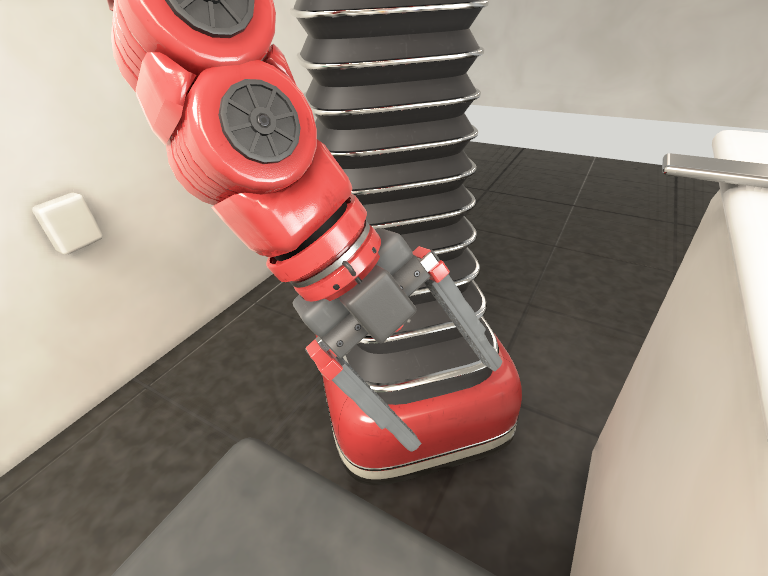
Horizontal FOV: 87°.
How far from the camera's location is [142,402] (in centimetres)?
117.8

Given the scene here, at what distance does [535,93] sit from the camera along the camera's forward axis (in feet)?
11.618

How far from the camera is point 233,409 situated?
1146 millimetres

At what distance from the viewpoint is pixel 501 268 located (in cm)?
165.4

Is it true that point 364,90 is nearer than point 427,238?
Yes

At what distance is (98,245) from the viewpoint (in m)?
1.062

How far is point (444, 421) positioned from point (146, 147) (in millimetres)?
1042

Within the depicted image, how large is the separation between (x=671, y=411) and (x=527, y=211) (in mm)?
1719

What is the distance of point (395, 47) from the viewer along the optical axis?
26.54 inches

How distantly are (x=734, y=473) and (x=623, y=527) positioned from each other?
0.288 metres

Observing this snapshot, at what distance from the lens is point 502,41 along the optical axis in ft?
11.337

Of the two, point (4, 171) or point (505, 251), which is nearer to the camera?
point (4, 171)

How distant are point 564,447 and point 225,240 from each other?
1219 millimetres

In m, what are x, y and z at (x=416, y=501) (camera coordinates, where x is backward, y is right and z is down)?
(-0.923, 0.074, 0.483)

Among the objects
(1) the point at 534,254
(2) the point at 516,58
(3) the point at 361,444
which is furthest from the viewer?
(2) the point at 516,58

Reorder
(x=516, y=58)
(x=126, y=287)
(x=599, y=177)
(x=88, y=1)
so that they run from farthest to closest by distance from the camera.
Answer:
(x=516, y=58) → (x=599, y=177) → (x=126, y=287) → (x=88, y=1)

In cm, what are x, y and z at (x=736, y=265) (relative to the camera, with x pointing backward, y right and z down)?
(-33.7, 29.1, -1.9)

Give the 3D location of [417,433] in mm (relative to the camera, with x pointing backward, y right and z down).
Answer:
(-851, 70, 303)

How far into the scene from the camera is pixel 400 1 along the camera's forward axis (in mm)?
635

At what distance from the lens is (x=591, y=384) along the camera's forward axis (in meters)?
1.168

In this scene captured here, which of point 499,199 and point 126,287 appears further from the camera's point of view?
point 499,199

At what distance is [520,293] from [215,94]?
4.790 ft

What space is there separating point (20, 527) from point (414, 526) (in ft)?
2.879
